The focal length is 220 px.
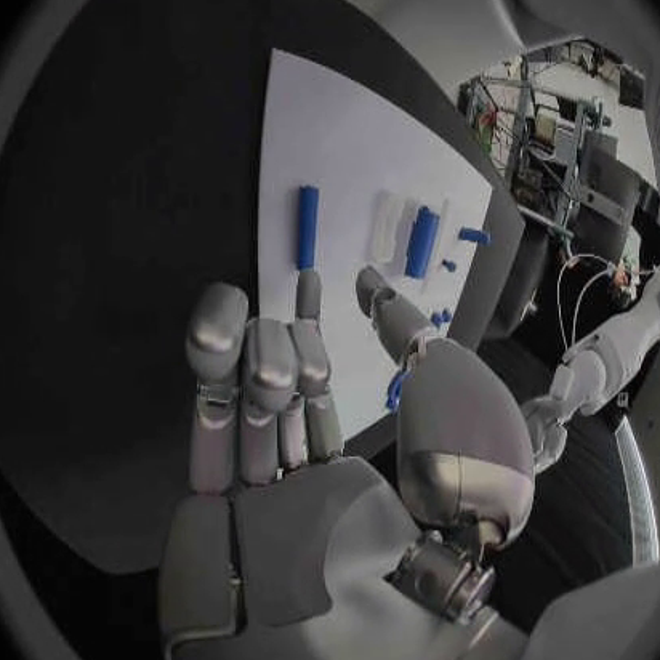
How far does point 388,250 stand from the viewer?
0.210 metres

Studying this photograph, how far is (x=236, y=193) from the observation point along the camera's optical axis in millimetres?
127

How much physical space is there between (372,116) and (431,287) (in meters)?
0.209

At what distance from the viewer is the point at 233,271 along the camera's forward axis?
0.150 meters

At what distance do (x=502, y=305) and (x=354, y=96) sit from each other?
5.296 feet

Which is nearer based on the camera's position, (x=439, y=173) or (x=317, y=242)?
(x=317, y=242)

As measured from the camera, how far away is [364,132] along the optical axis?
14.6cm

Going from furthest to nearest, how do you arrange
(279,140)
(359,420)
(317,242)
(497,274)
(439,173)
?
(497,274) > (359,420) > (439,173) > (317,242) > (279,140)

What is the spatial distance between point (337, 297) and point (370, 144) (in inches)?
4.54

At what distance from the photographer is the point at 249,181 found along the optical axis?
128 millimetres

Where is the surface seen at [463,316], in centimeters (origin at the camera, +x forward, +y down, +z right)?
(44.3, -2.7, 31.3)

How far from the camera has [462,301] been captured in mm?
400

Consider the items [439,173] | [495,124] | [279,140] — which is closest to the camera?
[279,140]

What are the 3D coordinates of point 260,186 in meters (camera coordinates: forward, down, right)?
(0.128, -0.077, -0.047)

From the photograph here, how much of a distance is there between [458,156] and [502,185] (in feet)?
0.701

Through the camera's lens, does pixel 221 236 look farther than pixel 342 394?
No

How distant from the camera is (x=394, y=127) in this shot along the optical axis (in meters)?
0.155

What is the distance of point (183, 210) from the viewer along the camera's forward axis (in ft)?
0.372

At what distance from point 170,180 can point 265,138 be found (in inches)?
2.49

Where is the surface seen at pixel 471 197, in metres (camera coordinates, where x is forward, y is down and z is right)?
(0.258, -0.163, 0.211)

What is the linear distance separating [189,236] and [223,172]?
40 millimetres

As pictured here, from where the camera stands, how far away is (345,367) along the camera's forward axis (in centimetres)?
26.0

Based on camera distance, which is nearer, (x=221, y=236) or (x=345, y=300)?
(x=221, y=236)
